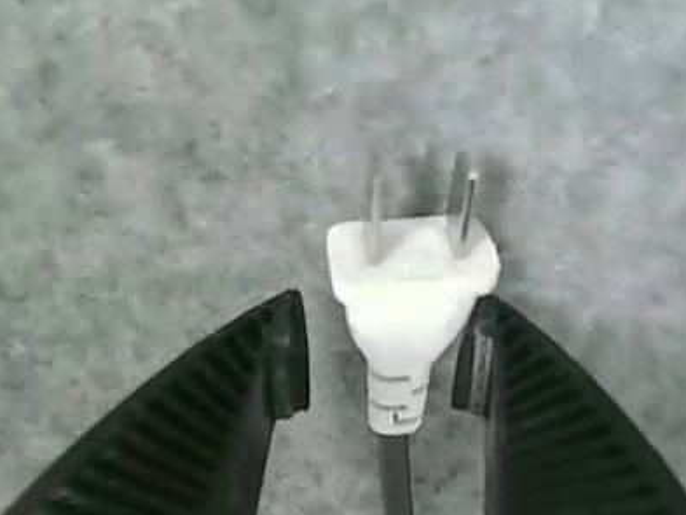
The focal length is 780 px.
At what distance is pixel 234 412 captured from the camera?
4.06 inches

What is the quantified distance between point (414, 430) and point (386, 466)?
1.1 cm

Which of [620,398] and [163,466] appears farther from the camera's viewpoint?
[620,398]

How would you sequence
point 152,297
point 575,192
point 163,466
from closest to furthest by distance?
point 163,466
point 575,192
point 152,297

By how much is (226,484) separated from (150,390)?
0.017m

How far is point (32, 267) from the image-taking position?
0.467 ft

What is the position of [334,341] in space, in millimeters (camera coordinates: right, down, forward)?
(-1, 15, 139)

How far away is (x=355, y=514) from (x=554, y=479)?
78 millimetres

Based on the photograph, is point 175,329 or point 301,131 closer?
point 301,131

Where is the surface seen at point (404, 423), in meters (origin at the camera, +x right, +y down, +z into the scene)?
(0.011, 0.029, 0.139)

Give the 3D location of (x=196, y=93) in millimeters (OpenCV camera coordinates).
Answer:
(-22, -25, 120)

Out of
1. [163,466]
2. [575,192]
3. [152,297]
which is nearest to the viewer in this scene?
[163,466]

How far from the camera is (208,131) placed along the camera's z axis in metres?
0.123

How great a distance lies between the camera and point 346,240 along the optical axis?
0.408ft

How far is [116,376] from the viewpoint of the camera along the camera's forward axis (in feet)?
0.500

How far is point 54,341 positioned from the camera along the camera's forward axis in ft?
0.494

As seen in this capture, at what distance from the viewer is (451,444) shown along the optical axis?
5.75 inches

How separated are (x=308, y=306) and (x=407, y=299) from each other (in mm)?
23

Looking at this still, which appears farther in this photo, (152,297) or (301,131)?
(152,297)

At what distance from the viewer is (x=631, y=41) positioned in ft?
0.338

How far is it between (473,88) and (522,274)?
3.2cm

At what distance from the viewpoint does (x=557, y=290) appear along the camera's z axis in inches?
4.92

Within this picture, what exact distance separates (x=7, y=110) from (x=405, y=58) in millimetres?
65
